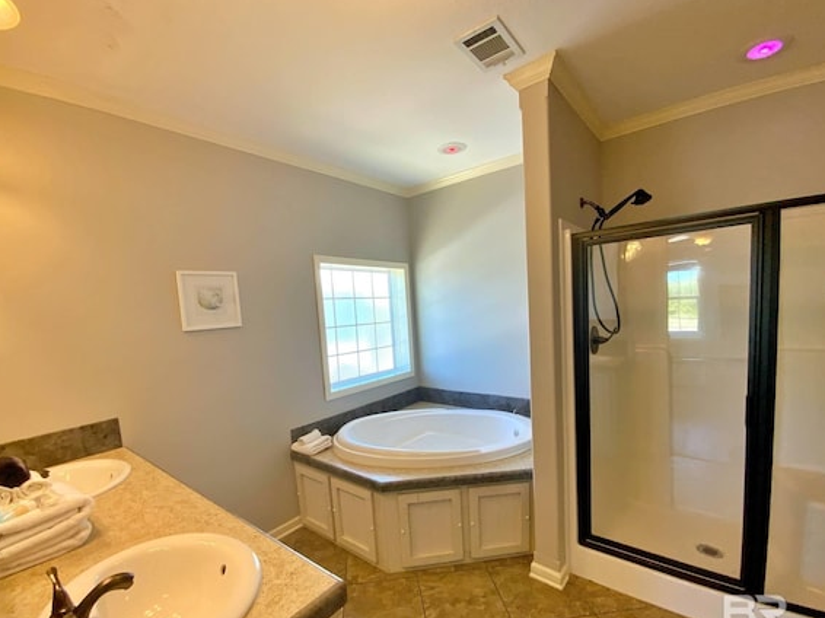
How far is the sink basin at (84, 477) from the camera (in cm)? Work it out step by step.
Edges: (49, 476), (131, 468)
Actual span ≈ 36.7 cm
Span in the image = √((131 − 49)² + (476 − 468)²) = 82 px
Focal length ≈ 380 px
Depth = focal length × actual span / span in the image = 380 × 36.7 / 82 = 170.1 cm
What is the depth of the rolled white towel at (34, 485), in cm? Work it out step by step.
Edges: (46, 470), (21, 499)
Actual span ≈ 11.4 cm
Span in the image = √((46 − 21)² + (499 − 470)²) = 38 px
Depth = focal length × actual span / span in the image = 380 × 11.4 / 38 = 114.0 cm
